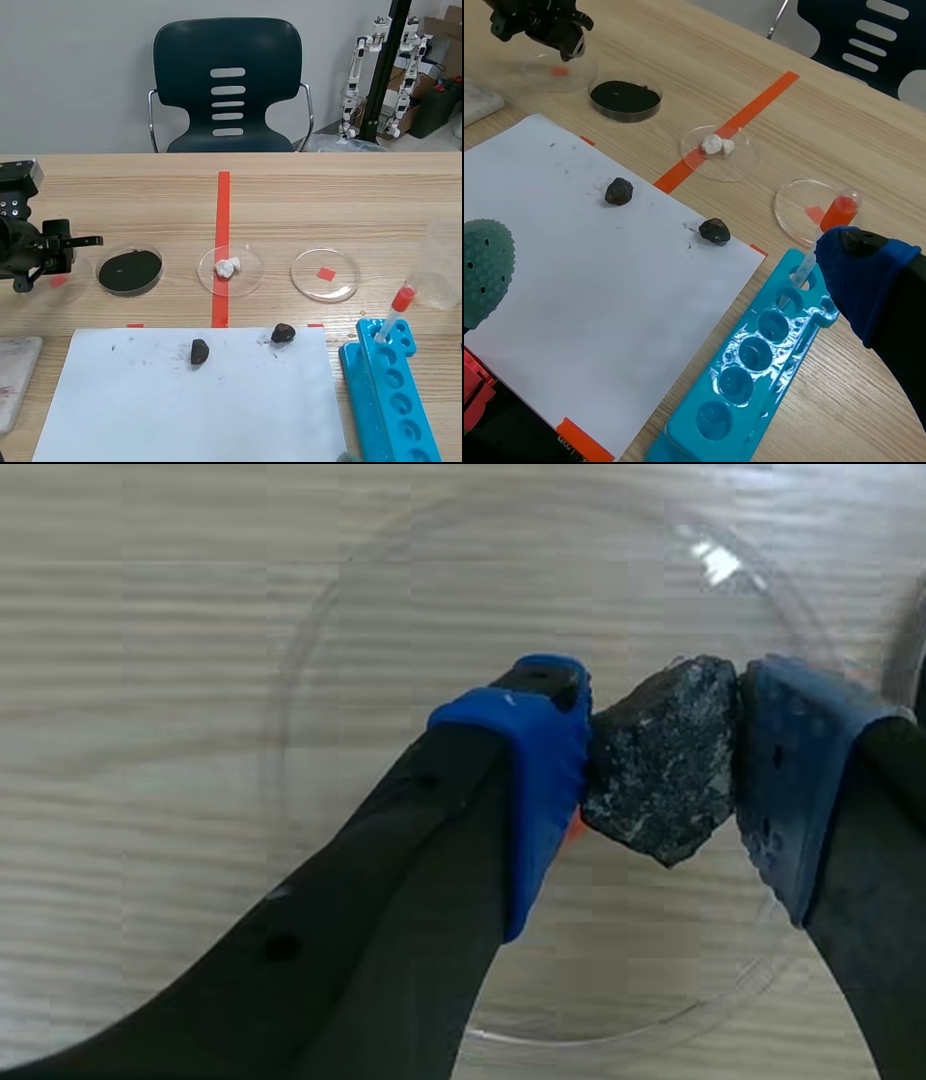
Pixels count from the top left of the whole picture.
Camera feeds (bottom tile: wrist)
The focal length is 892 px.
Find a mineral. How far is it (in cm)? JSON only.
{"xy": [663, 767], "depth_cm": 13.9}
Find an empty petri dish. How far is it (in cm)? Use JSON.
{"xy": [377, 611], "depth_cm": 15.2}
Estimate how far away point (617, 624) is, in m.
0.15
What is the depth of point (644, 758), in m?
0.14
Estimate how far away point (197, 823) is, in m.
0.15
